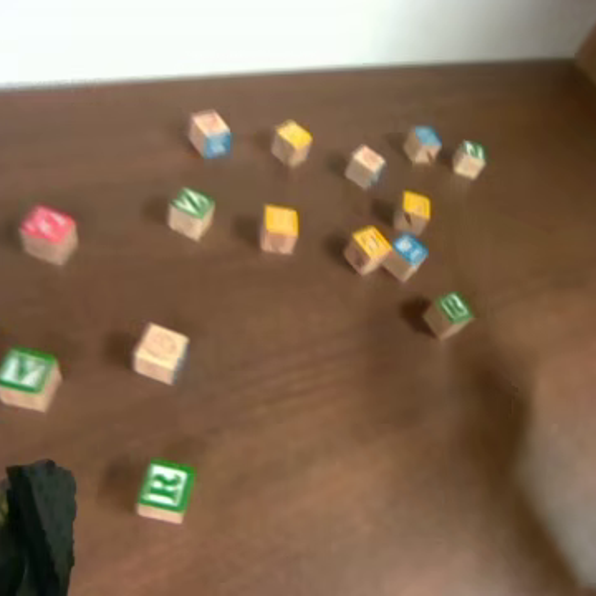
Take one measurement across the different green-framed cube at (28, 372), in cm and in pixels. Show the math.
Real span ≈ 3.8 cm
Edges: (22, 405), (33, 350)
Span in pixels = √((33 − 22)² + (405 − 350)²) = 56 px
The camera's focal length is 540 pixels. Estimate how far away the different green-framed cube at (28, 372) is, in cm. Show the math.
Distance = focal length × real span ÷ span in pixels = 540 × 3.8 ÷ 56 = 36.6 cm
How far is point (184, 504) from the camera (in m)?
0.355
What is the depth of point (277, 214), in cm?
51.9
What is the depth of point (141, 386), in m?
0.418
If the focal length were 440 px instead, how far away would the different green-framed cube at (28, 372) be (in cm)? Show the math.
Distance = focal length × real span ÷ span in pixels = 440 × 3.8 ÷ 56 = 29.9 cm
